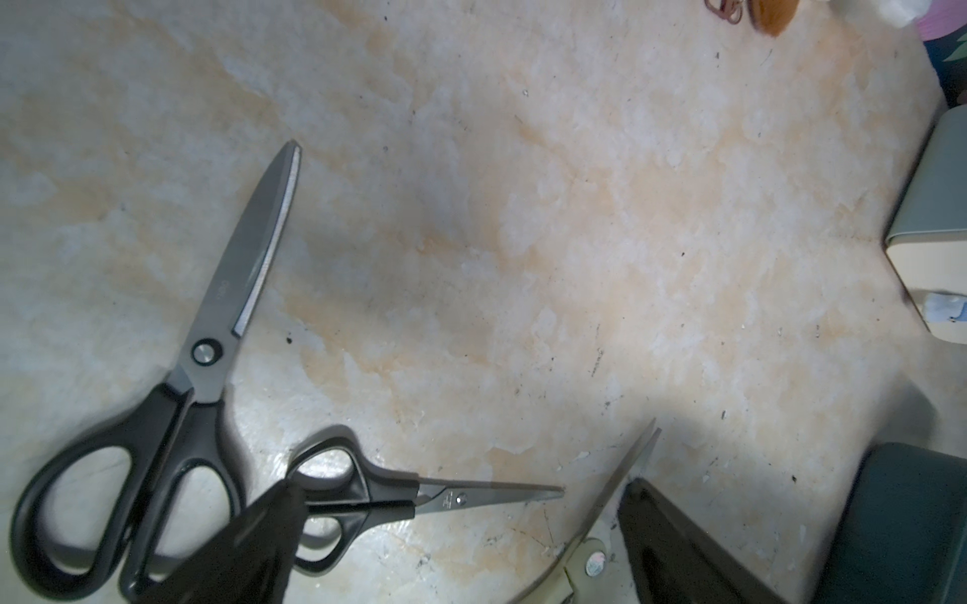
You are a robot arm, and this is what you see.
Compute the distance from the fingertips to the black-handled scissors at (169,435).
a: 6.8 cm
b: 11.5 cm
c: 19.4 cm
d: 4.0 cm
b
